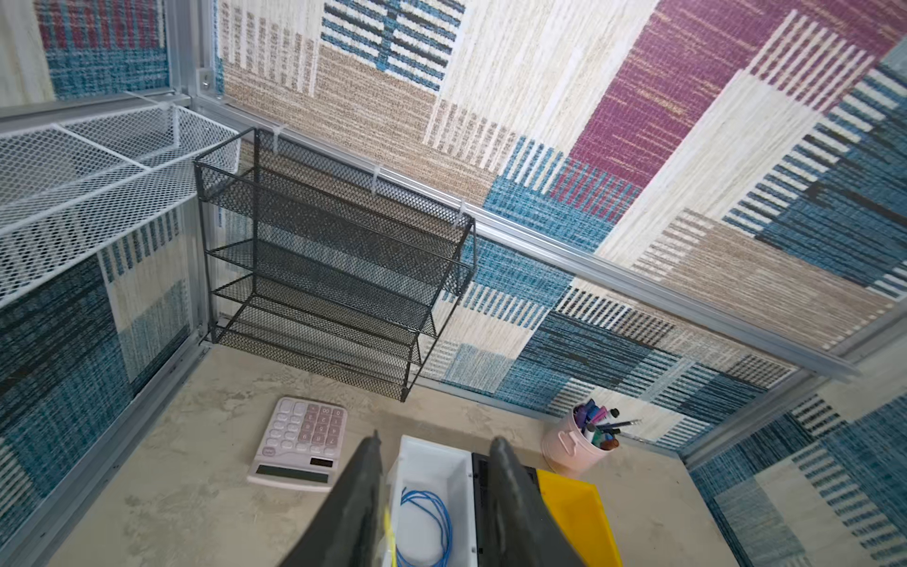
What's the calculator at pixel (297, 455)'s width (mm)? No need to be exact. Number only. 118
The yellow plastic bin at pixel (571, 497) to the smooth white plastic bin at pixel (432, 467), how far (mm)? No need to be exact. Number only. 265
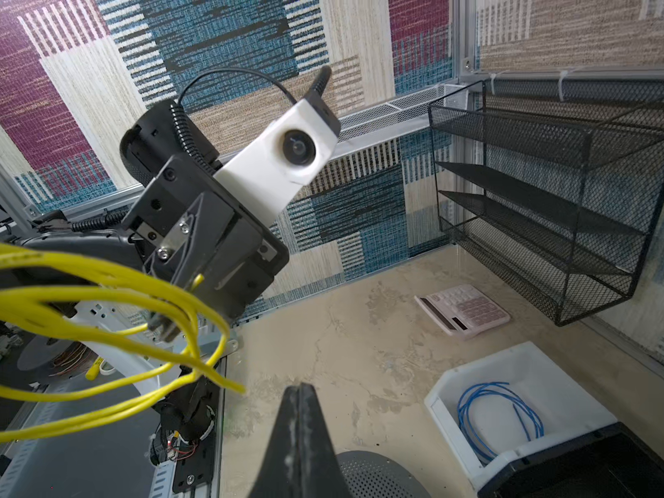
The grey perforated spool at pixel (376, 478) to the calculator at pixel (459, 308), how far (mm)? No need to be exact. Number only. 363
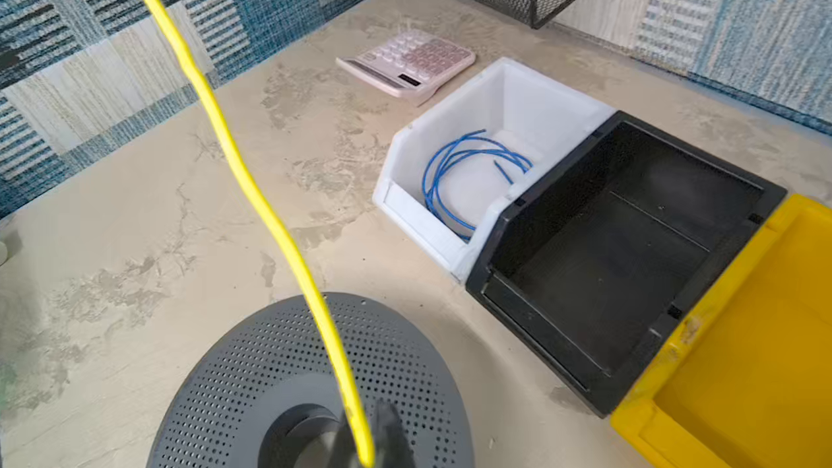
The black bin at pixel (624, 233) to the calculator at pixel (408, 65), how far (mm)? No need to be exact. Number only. 303
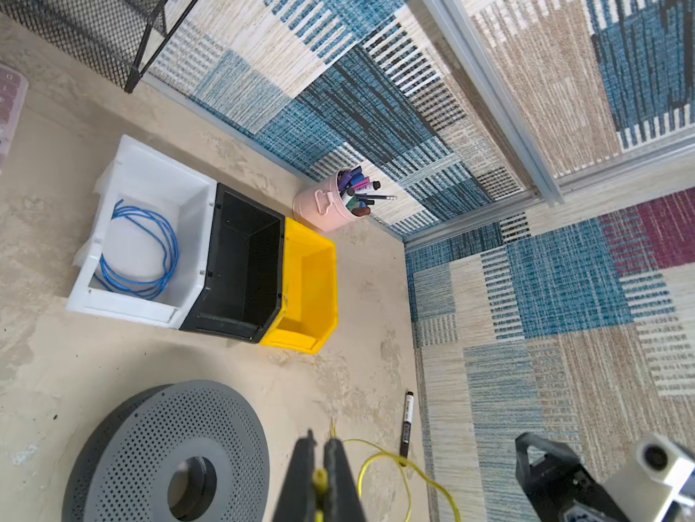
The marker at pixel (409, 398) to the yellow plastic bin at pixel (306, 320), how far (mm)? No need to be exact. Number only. 354
